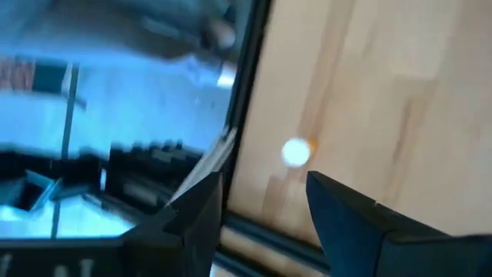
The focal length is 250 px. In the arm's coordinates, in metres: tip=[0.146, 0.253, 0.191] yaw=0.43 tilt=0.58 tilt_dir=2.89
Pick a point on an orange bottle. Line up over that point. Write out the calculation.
Orange bottle: pixel (296, 151)
Going straight down, the gripper lands at: (332, 151)
Error right in the picture: about -0.025 m
Error up in the picture: about 0.004 m
Picture right, in the arm's axes = (cos(yaw), sin(yaw)) = (cos(0.43), sin(0.43)) = (0.909, 0.417)
Picture up, in the arm's axes = (-sin(yaw), cos(yaw)) = (-0.417, 0.909)
Move = error right * picture right + error up * picture up = -0.025 * (0.909, 0.417) + 0.004 * (-0.417, 0.909) = (-0.024, -0.007) m
Target = tip + move = (0.146, 0.253) + (-0.024, -0.007) = (0.122, 0.246) m
Length of the move = sqrt((-0.024)^2 + (-0.007)^2) = 0.025 m
Lined up to begin with (within 0.02 m)? 0.025 >= 0.02, so no
